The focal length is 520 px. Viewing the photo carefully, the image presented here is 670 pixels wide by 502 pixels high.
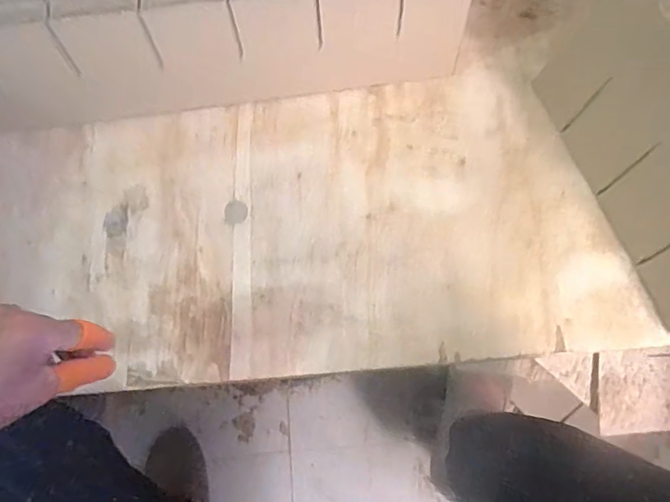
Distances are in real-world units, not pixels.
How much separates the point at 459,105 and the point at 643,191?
0.218 metres

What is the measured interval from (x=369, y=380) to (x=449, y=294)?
332mm

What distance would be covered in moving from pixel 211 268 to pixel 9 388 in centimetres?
23.5

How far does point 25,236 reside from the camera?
565 millimetres

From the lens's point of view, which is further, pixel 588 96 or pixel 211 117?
pixel 211 117

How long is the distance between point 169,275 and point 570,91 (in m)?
0.459

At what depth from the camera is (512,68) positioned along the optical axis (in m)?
0.612

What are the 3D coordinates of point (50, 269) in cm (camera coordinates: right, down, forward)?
(-28.7, 2.0, 54.7)

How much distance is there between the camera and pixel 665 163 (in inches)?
18.61

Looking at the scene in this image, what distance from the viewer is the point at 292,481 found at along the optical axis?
30.07 inches

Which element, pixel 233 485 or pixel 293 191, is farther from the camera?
pixel 233 485

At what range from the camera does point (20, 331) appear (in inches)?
12.73

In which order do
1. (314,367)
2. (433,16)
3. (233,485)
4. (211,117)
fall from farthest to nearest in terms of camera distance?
1. (233,485)
2. (211,117)
3. (433,16)
4. (314,367)

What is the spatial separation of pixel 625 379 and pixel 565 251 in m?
0.168

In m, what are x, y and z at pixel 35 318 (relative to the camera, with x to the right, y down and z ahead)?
(-0.189, 0.043, 0.340)

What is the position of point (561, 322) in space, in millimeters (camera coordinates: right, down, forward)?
(218, 69, 490)

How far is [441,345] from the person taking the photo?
491 millimetres

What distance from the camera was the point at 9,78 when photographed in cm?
55.0

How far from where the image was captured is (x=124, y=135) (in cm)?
60.9

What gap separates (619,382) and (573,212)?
0.194 metres

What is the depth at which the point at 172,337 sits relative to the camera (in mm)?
511

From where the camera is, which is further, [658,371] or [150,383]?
[658,371]

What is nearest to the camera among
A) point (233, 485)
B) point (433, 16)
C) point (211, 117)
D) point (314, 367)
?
point (314, 367)
